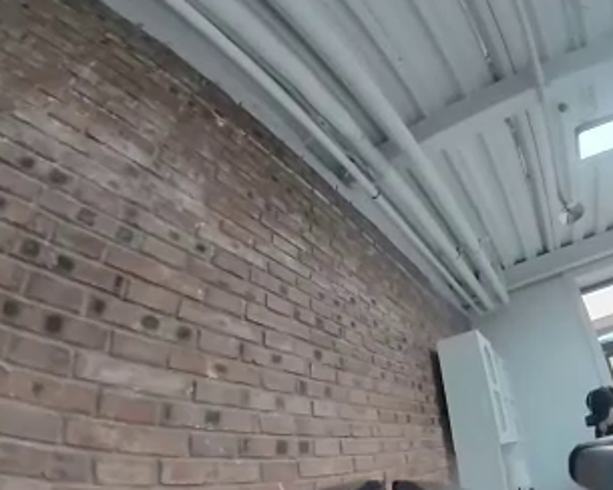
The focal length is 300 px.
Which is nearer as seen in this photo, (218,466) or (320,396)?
(218,466)

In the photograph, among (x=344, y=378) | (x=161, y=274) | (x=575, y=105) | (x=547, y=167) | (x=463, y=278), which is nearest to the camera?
(x=161, y=274)

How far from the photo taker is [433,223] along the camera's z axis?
1711mm

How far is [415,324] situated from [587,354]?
173.0 cm

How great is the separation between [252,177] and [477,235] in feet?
6.691

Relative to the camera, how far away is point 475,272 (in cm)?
231.6

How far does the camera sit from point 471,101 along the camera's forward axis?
4.901ft

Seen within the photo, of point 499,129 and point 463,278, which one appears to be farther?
point 463,278

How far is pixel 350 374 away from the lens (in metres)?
1.009

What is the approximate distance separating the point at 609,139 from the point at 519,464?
2046 mm

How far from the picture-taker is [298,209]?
126.9 cm

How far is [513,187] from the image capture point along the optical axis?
6.391 feet

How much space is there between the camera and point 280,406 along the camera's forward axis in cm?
74.2

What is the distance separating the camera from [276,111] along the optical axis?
146.4cm

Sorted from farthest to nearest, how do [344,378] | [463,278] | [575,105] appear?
[463,278] > [575,105] > [344,378]

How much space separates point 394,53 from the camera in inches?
56.53

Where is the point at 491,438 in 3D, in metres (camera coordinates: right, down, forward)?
(0.889, 0.934, 1.088)

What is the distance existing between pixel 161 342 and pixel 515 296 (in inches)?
117.15

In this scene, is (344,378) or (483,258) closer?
(344,378)

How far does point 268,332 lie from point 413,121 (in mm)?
1483

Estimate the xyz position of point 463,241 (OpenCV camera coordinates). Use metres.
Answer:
(1.044, -0.059, 1.893)

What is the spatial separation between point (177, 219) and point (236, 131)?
0.529 meters

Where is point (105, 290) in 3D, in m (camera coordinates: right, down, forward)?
(-0.419, 0.072, 0.602)
